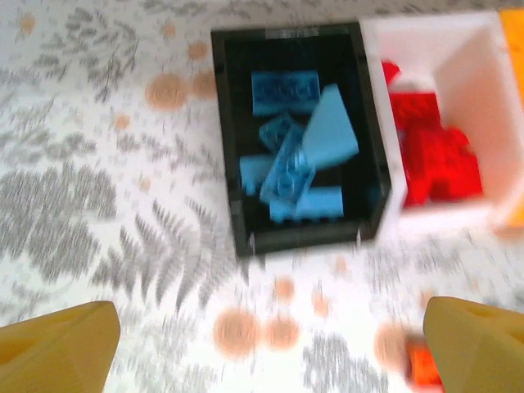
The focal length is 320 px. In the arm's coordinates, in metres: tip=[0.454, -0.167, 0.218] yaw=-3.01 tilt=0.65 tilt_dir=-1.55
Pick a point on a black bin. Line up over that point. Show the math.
Black bin: pixel (225, 138)
Spot straight below the gripper: (250, 276)
Gap right in the image ≈ -0.020 m
Gap up in the image ≈ 0.101 m
Image right, in the arm's axes = (cos(yaw), sin(yaw)) = (cos(-3.01), sin(-3.01)) = (-0.991, -0.131)
Image up, in the arm's axes = (-sin(yaw), cos(yaw)) = (0.131, -0.991)
Move = gap right × image right + gap up × image up = -0.020 × (-0.991, -0.131) + 0.101 × (0.131, -0.991) = (0.033, -0.097) m
New position = tip + move = (0.454, -0.167) + (0.033, -0.097) = (0.487, -0.264) m
Distance to move = √(0.033² + (-0.097)²) = 0.102 m
Lined up to begin with (within 0.02 m)? 0.102 ≥ 0.02, so no
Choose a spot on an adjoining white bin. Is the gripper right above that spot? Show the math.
Adjoining white bin: pixel (483, 82)
Spot straight below the gripper: (250, 276)
Gap right in the image ≈ 0.201 m
Gap up in the image ≈ 0.164 m
Image right, in the arm's axes = (cos(yaw), sin(yaw)) = (cos(-3.01), sin(-3.01)) = (-0.991, -0.131)
Image up, in the arm's axes = (-sin(yaw), cos(yaw)) = (0.131, -0.991)
Move = gap right × image right + gap up × image up = 0.201 × (-0.991, -0.131) + 0.164 × (0.131, -0.991) = (-0.178, -0.189) m
New position = tip + move = (0.454, -0.167) + (-0.178, -0.189) = (0.276, -0.356) m
Distance to move = √((-0.178)² + (-0.189)²) = 0.260 m
Lined up (within 0.02 m)? 0.260 ≥ 0.02, so no
